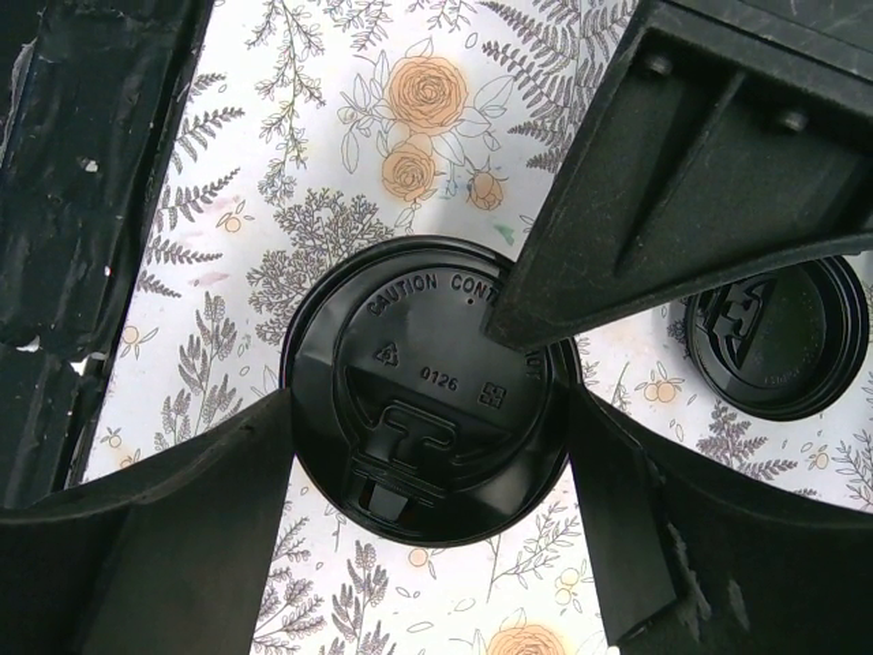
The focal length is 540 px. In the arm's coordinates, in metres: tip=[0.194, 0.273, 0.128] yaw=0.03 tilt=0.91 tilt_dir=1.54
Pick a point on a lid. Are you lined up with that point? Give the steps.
Lid: at (431, 426)
Where the gripper would land if lowered straight down: (432, 402)
Gap right in the image ≈ 0.000 m
Gap up in the image ≈ -0.005 m
Image right, in the arm's axes = (cos(yaw), sin(yaw)) = (cos(0.03), sin(0.03)) = (1.000, 0.030)
Image up, in the arm's axes = (-sin(yaw), cos(yaw)) = (-0.030, 1.000)
Move = gap right × image right + gap up × image up = 0.000 × (1.000, 0.030) + (-0.005) × (-0.030, 1.000) = (0.000, -0.005) m
Goal = tip + move = (0.194, 0.273) + (0.000, -0.005) = (0.194, 0.268) m
Length of the move = √(0.000² + (-0.005)²) = 0.005 m
Lined up (within 0.02 m)? 0.005 < 0.02, so yes
